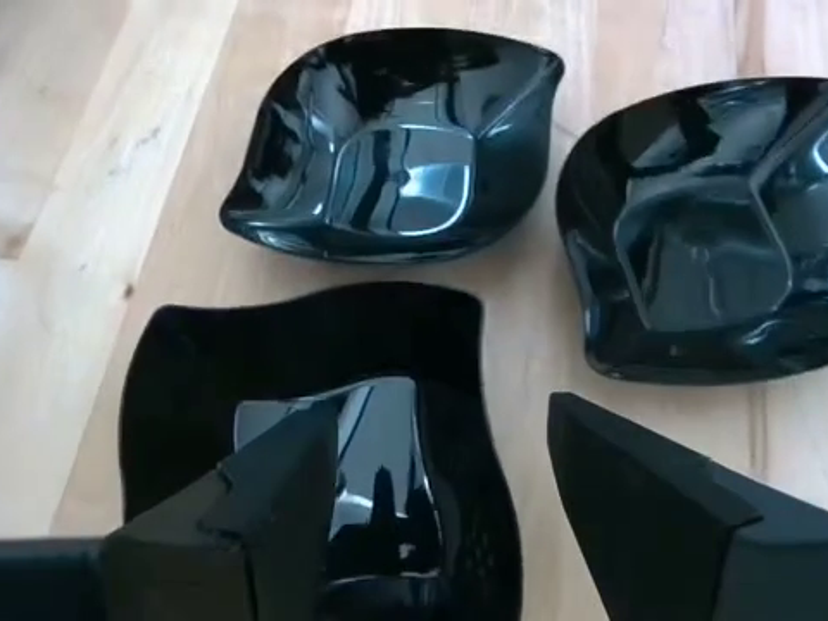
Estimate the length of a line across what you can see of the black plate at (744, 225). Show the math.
True span ≈ 8.1 cm
Opposite edges: (712, 85), (776, 376)
Span in pixels = √((776 - 712)² + (376 - 85)²) = 298 px
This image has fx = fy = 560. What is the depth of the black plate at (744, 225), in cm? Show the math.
Depth = focal length · true span / span in pixels = 560 · 8.1 / 298 = 15.2 cm
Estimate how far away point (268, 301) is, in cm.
17.8
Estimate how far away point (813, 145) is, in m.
0.14
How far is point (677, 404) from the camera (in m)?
0.15
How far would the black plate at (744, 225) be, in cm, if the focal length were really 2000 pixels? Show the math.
Depth = focal length · true span / span in pixels = 2000 · 8.1 / 298 = 54.4 cm
